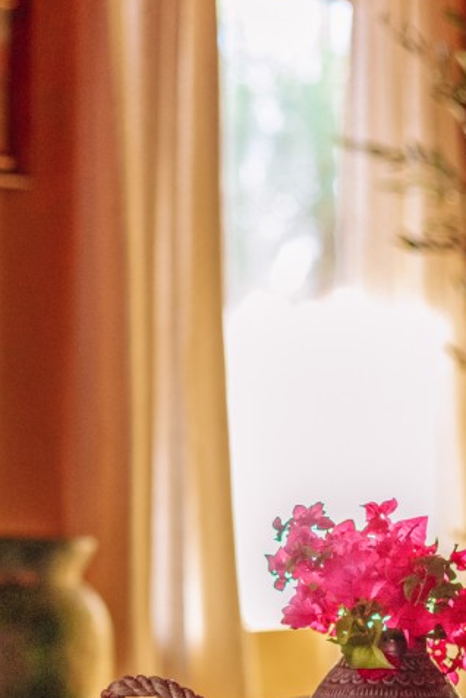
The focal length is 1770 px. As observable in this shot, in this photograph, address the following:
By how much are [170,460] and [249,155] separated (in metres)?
0.98

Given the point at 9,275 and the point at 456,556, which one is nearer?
the point at 456,556

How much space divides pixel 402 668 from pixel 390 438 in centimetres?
305

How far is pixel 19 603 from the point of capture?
3561 mm

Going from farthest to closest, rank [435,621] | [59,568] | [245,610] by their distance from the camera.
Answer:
[245,610] > [59,568] > [435,621]

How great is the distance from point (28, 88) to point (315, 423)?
1.21m

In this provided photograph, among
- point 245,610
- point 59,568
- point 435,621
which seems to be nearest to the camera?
point 435,621

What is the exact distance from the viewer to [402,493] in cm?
486

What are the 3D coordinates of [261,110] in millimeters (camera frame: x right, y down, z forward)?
(75, -626, 4752)

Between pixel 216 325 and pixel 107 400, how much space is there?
0.34 metres

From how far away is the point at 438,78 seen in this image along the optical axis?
4.94 meters

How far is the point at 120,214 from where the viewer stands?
4186 millimetres

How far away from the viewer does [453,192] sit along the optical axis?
4912 millimetres

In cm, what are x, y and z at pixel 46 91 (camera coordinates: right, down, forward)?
(-44, -60, 425)

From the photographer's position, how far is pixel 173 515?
4102 millimetres

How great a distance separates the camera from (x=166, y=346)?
4170mm

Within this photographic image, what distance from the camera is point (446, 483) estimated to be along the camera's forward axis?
488 centimetres

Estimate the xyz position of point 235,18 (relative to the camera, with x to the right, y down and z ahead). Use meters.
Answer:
(0.01, -0.86, 4.71)

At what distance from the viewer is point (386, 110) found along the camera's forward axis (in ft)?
15.8

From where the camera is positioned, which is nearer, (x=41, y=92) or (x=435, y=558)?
(x=435, y=558)

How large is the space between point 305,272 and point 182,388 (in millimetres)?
760

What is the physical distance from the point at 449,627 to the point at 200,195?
2.56 metres
